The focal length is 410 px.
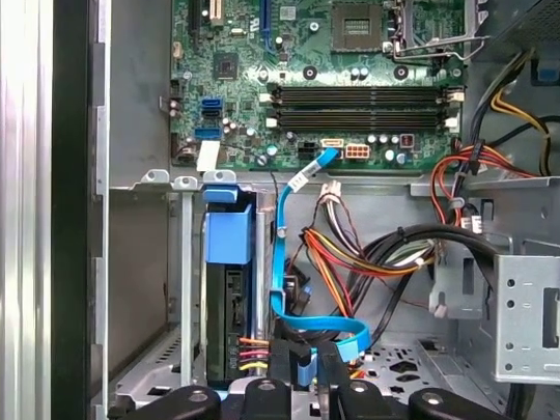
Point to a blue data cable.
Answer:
(279, 257)

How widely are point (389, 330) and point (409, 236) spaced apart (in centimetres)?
10.3

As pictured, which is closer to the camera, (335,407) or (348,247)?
(335,407)

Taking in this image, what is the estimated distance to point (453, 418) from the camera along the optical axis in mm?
98

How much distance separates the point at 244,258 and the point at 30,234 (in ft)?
0.927

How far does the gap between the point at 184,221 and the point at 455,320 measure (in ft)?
0.846

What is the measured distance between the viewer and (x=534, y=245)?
8.84 inches

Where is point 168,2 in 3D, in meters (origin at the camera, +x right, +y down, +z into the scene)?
(-0.096, -0.178, 0.344)

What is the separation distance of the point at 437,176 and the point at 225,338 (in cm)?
21.0

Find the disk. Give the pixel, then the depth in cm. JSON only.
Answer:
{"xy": [226, 305], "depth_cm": 21.6}

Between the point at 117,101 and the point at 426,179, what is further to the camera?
the point at 426,179

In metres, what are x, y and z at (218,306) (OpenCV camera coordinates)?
(-0.032, 0.051, 0.216)

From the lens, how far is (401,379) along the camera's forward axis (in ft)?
0.955

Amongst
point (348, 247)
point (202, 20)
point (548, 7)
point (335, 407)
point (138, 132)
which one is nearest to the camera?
point (335, 407)

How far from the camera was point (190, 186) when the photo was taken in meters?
0.209

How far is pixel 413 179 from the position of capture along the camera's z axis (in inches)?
13.65

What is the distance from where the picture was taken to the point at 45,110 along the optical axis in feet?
1.250

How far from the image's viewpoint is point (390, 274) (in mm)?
288

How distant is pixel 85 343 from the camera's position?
20.2cm
